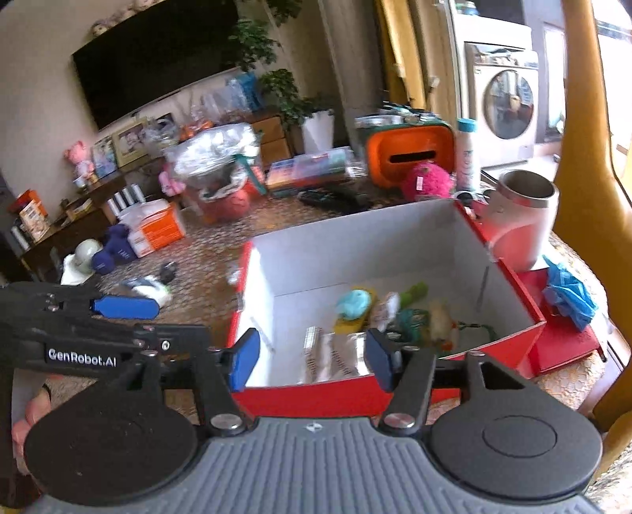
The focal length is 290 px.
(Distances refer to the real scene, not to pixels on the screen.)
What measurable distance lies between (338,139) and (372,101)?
1.324 ft

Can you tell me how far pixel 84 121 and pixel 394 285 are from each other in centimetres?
238.7

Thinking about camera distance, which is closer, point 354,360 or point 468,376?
point 468,376

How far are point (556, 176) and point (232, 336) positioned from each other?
34.69 inches

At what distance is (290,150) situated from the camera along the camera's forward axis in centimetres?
175.1

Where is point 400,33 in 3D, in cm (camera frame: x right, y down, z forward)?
(43.5, -115.1, 108.9)

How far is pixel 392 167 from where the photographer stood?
542mm

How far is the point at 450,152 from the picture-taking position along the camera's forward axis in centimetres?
51.5

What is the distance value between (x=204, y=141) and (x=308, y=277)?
14.93 inches

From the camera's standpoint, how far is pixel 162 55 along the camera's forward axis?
4.461ft

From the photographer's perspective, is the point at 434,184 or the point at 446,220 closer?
the point at 446,220

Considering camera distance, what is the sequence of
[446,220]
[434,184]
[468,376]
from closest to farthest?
[468,376], [446,220], [434,184]

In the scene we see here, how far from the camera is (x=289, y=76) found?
1583 millimetres

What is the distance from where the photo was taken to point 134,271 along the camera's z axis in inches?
23.69

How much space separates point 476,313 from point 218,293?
395 millimetres

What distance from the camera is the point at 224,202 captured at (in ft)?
2.026

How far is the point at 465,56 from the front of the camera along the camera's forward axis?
115.2cm

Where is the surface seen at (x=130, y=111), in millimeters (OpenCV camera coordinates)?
(-1268, -1061, 1555)

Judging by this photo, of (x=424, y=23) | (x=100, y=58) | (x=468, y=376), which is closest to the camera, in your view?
(x=468, y=376)

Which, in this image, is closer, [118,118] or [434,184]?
[434,184]

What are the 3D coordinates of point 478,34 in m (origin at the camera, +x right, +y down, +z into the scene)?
(0.929, -1.293, 1.086)

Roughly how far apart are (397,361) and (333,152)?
68.5 centimetres

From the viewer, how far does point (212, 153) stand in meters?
0.560
